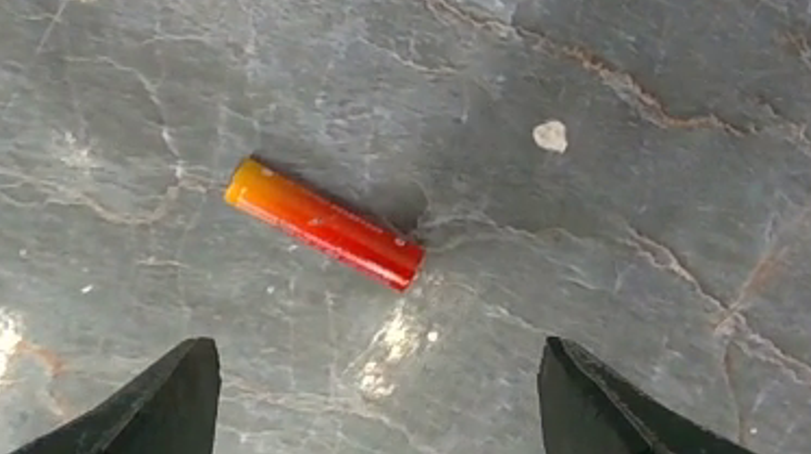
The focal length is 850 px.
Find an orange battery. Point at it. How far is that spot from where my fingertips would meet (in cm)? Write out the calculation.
Where the fingertips would meet: at (374, 359), depth ≈ 14.9 cm
Orange battery: at (272, 198), depth ≈ 17.4 cm
Ahead = object depth - fingertip depth = 17.4 - 14.9 = 2.5 cm
Right of the fingertips ≈ -2.1 cm
Down from the fingertips ≈ -3.0 cm
Distance = sqrt(ahead^2 + right^2 + down^2) = sqrt(2.5^2 + (-2.1)^2 + (-3.0)^2) = 4.4 cm
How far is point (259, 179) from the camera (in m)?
0.17
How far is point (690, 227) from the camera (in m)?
0.17
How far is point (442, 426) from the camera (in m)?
0.20
